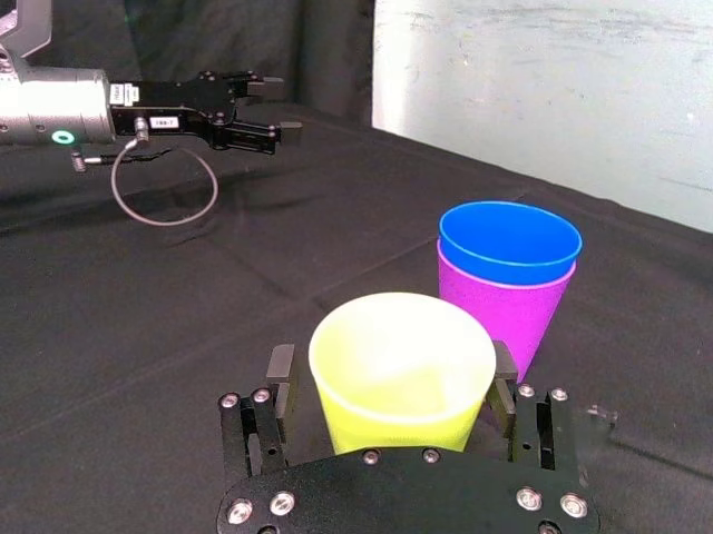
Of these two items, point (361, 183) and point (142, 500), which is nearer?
point (142, 500)

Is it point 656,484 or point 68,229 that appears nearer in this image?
point 656,484

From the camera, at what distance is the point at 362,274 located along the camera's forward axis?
0.340 m

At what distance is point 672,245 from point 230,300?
368 millimetres

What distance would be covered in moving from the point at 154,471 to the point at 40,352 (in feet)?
0.427

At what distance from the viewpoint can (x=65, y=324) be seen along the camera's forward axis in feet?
0.953

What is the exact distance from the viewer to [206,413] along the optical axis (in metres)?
0.229

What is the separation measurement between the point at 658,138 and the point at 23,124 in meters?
0.744

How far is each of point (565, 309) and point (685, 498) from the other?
0.134m

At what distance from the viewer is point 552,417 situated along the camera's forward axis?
0.149 metres

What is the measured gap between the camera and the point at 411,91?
3.173ft

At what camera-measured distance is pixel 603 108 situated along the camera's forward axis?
0.668 metres

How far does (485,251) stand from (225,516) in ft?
0.587

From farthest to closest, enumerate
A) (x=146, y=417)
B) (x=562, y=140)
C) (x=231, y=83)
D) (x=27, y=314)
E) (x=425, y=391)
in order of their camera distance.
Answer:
(x=562, y=140), (x=231, y=83), (x=27, y=314), (x=146, y=417), (x=425, y=391)

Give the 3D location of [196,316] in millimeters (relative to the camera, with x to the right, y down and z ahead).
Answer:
(-112, 29, 298)

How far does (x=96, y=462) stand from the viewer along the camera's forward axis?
0.674 feet

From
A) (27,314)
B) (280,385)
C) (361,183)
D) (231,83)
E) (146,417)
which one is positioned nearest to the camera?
(280,385)

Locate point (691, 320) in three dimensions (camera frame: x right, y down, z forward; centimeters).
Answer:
(22.0, 3.1, 28.9)

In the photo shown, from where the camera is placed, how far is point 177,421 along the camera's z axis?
0.737ft

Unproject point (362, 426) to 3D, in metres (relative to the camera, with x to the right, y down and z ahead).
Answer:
(0.001, 0.051, 0.147)

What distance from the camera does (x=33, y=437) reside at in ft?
0.711

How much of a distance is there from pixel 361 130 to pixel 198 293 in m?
0.449

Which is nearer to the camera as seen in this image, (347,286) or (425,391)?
(425,391)
